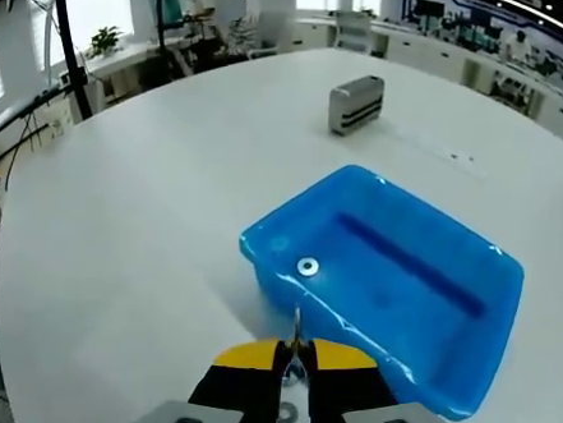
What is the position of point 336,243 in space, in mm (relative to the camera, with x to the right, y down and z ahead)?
(45, 27, 221)

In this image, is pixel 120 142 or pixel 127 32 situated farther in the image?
pixel 127 32

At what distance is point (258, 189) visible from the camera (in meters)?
0.279

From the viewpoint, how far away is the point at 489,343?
111 mm

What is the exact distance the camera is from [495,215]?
241 mm

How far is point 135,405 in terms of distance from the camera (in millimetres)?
125

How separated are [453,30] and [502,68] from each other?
2908 millimetres

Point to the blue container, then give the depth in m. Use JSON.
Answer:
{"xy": [430, 304], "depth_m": 0.173}

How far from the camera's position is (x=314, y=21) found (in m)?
2.667

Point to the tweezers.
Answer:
[298, 338]

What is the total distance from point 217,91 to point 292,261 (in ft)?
1.523

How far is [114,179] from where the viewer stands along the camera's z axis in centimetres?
30.7

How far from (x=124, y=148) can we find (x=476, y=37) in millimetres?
5417

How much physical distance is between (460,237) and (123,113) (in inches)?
24.74

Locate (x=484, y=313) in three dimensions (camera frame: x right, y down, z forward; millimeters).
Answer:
(155, 79, 154)

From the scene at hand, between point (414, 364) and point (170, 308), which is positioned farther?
point (170, 308)

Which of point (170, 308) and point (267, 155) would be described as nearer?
point (170, 308)

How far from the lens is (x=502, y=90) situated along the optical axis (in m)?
2.684

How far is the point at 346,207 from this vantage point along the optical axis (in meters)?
0.228
